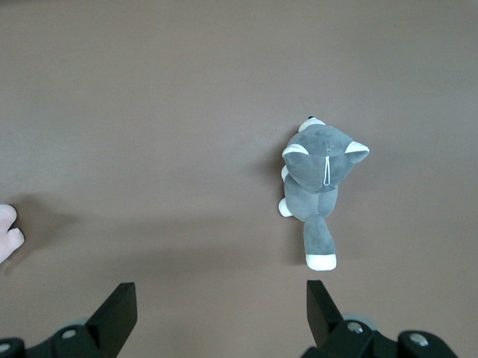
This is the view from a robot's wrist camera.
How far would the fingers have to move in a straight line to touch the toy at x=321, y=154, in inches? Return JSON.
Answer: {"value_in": 13.4}
